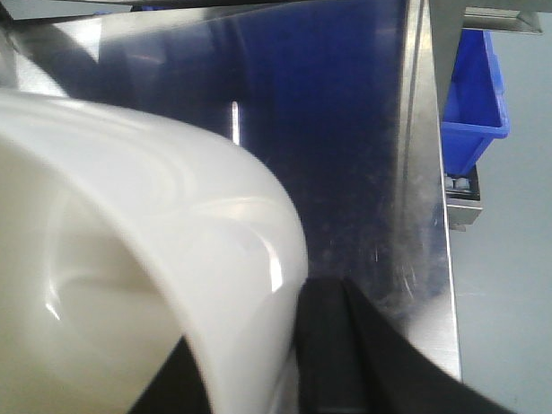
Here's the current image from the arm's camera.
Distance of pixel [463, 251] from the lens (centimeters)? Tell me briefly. The estimated depth of pixel [463, 251] from the camera is 121.5 cm.
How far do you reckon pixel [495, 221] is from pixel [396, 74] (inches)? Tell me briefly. A straight line from pixel [495, 221] to pixel [396, 74] would be 38.1 in long.
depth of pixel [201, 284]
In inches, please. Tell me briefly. The depth of pixel [201, 284] is 3.2 in.
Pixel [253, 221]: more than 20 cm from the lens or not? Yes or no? no
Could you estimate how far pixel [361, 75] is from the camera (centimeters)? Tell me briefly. The camera is separated from pixel [361, 75] by 44.1 cm.
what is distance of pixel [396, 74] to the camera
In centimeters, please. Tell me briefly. Looking through the camera, pixel [396, 74] is about 43.7 cm away.
